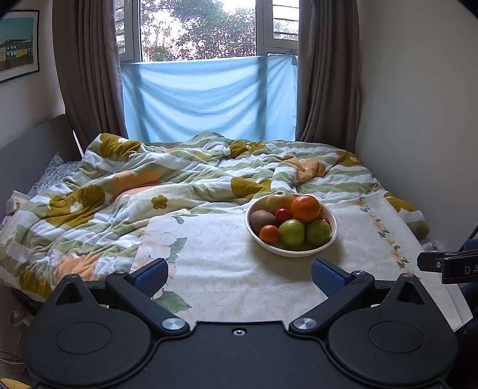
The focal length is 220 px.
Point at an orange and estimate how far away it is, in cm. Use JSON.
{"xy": [306, 208], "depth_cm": 41.7}
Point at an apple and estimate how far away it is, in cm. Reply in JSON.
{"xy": [283, 215], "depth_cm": 43.7}
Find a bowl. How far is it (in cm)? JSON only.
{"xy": [259, 204], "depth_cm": 51.3}
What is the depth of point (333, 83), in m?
1.272
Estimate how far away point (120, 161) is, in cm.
101.6
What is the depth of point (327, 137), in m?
1.514
